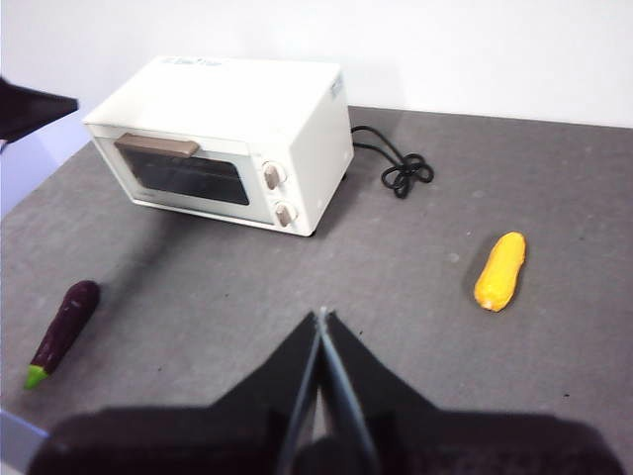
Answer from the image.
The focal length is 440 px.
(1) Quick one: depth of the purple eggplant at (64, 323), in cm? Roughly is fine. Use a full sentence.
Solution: From where the picture was taken, the purple eggplant at (64, 323) is about 64 cm away.
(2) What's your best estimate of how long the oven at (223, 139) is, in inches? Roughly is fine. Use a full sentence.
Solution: The real-world length of the oven at (223, 139) comes to approximately 17 in.
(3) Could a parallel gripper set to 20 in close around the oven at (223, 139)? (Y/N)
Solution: Y
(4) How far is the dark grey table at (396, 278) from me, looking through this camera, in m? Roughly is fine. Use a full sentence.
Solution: Measured from the camera, the dark grey table at (396, 278) is 0.65 m away.
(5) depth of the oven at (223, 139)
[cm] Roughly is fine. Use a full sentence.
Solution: Looking through the camera, the oven at (223, 139) is about 60 cm away.
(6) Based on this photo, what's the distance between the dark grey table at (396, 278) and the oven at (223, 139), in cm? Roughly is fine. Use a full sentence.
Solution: As the crow flies, the dark grey table at (396, 278) to the oven at (223, 139) is 31 cm.
